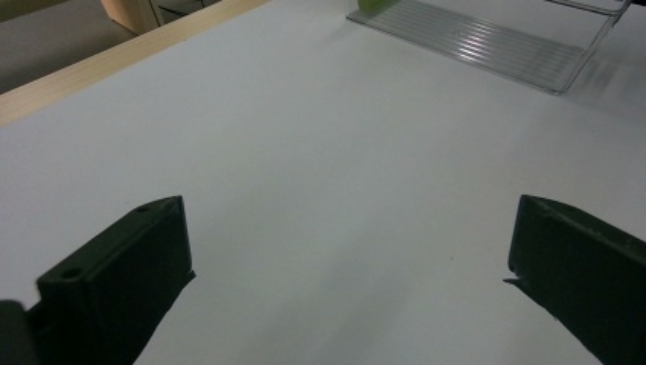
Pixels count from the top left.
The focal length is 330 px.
How far off is point (374,339) from point (466,271), in millimeters? ~72 millimeters.
Is the ribbed rack near (488,46) more than 670 millimeters from where the picture was taken? No.
Looking at this photo, what's the depth of point (325,266), in millimeters? ~204 millimeters.
Which of point (154,239) or point (466,271) is the shorter distance from the camera? Point (154,239).
Which is nearer to the camera, would you say: point (83,321) or point (374,339)? Point (83,321).
Point (482,307) or point (49,321): which one is farther away from the camera? Point (482,307).
